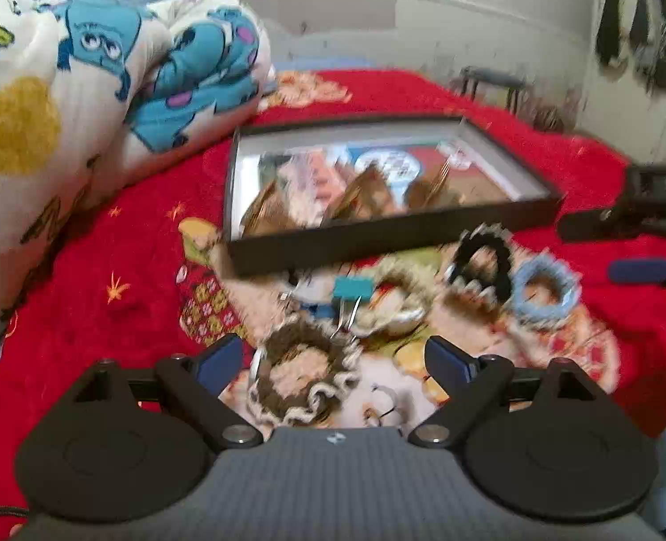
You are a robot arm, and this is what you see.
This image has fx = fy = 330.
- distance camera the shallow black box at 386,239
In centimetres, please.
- The range from the camera to the shallow black box at 386,239 is 25.5 centimetres.
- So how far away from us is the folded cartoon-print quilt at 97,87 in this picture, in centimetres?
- Seen from the camera, the folded cartoon-print quilt at 97,87 lies at a depth of 22.5 centimetres.
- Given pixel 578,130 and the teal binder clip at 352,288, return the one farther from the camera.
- From the camera's viewpoint, the farther of pixel 578,130 and the teal binder clip at 352,288 is pixel 578,130.
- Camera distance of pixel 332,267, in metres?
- Pixel 332,267 appears at a camera distance of 0.262 metres.
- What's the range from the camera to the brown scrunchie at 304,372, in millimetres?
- The distance between the lens and the brown scrunchie at 304,372 is 192 millimetres.
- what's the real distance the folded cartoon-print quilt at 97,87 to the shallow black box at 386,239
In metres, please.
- As the crow flies, the folded cartoon-print quilt at 97,87 to the shallow black box at 386,239 is 0.316 metres.
